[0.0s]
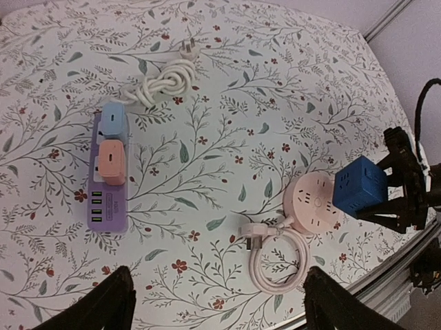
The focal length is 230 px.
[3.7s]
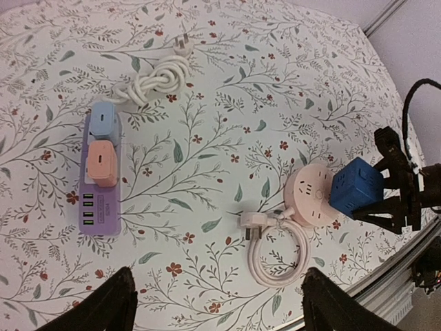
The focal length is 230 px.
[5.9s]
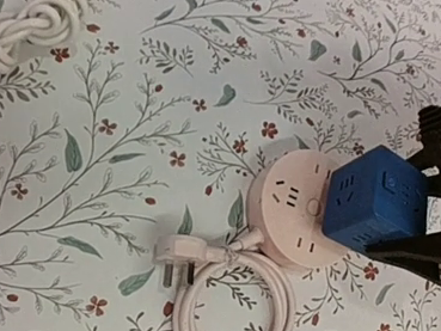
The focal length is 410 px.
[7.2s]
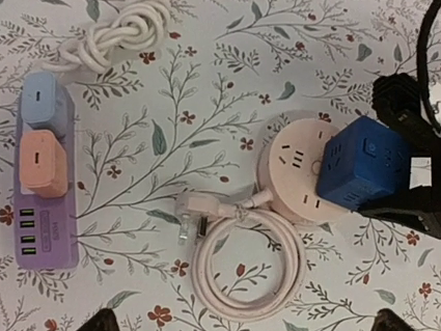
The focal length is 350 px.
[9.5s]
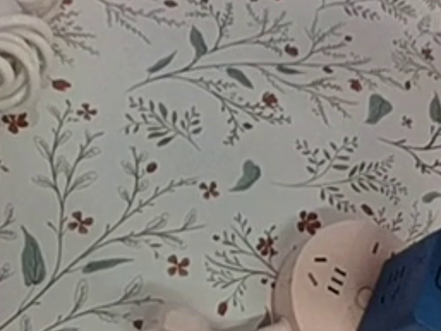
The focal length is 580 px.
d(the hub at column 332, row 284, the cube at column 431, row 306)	68mm
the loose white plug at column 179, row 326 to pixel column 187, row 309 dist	29mm
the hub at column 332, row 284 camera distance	329mm
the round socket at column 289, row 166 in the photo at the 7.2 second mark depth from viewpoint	320mm
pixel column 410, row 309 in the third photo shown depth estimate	379mm
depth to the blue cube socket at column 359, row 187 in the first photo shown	258mm
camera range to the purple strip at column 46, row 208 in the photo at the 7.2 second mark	263mm
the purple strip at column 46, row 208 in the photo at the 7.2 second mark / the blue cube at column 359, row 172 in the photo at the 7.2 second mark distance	250mm
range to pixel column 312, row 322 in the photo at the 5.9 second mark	335mm
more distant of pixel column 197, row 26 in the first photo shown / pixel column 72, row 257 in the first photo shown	pixel column 197, row 26 in the first photo shown
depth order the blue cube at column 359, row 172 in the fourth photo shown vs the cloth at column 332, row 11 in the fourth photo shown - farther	the cloth
